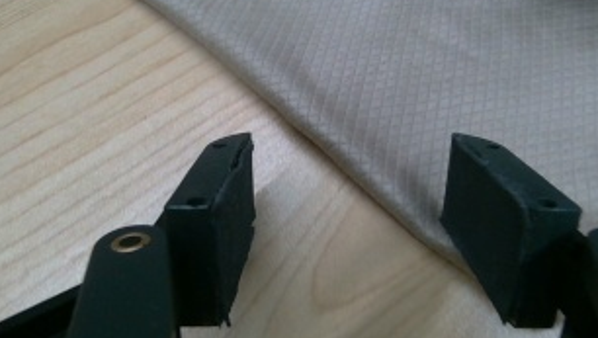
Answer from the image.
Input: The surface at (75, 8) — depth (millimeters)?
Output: 141 millimetres
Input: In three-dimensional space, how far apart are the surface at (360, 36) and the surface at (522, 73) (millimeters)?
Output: 51 millimetres
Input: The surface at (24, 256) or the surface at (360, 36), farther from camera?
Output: the surface at (360, 36)
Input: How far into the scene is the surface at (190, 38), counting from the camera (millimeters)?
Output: 134 millimetres
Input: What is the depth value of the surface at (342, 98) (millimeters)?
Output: 124 millimetres
